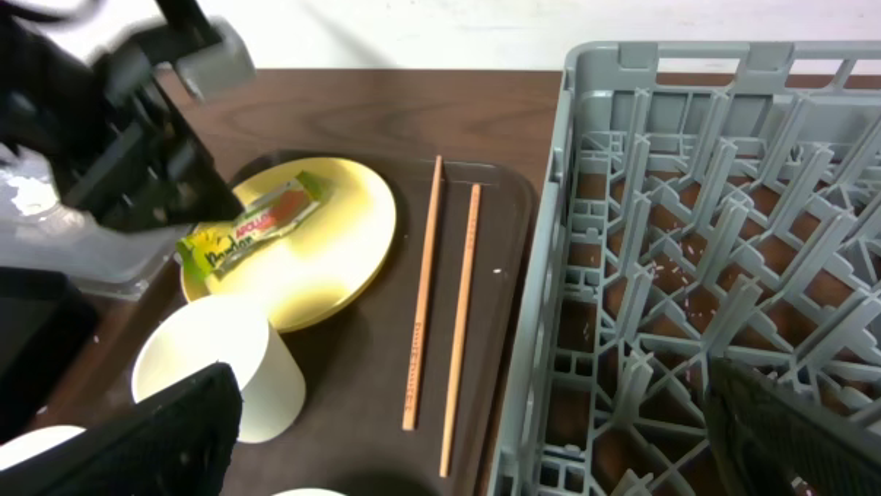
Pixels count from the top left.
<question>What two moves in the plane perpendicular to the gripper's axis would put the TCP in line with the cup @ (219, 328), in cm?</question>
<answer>Move 14.9 cm left and 10.2 cm down.</answer>
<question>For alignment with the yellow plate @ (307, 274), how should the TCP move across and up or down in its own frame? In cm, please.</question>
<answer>It's 13.1 cm left and 12.5 cm down.</answer>
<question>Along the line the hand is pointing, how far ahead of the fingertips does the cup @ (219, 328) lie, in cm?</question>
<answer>16.3 cm from the fingertips.</answer>
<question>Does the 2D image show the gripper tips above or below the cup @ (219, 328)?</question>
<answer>The gripper tips appear below the cup @ (219, 328) in the 2D image.</answer>
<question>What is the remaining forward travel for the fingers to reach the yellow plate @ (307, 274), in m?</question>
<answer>0.269 m along the approach axis.</answer>
